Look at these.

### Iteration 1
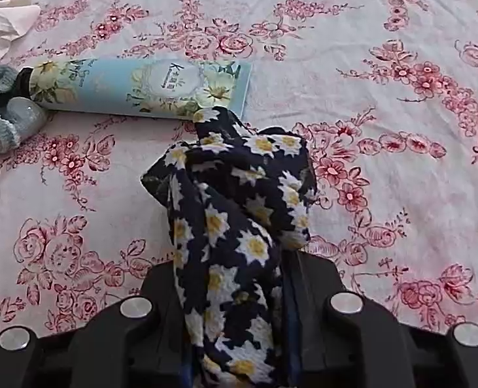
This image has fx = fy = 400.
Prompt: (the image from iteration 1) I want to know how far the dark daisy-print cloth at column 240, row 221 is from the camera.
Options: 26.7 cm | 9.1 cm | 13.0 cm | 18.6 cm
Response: 9.1 cm

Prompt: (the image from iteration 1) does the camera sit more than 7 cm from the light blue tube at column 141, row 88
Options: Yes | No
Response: Yes


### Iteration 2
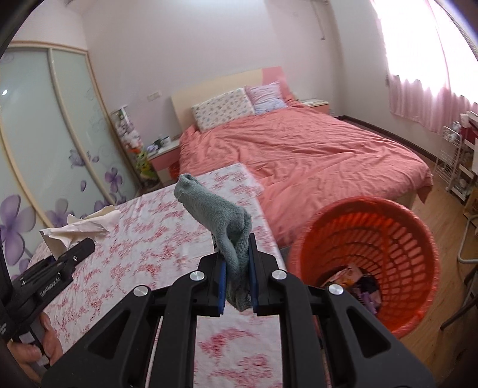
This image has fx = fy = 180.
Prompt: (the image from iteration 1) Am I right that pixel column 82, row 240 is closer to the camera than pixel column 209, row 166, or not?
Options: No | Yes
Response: No

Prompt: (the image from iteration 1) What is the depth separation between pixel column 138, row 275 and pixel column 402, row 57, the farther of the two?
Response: 3.0 cm

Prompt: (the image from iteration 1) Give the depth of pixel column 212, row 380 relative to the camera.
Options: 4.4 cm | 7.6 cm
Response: 7.6 cm

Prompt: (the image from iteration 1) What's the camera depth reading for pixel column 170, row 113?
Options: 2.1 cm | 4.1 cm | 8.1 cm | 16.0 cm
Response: 16.0 cm

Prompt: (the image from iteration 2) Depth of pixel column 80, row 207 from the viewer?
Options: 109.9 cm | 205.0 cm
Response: 109.9 cm

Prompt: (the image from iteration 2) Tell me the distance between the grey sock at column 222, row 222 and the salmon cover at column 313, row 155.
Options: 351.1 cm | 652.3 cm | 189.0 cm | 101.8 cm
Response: 101.8 cm

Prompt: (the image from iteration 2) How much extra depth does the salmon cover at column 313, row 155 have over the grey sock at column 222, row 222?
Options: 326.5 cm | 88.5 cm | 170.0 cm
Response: 88.5 cm

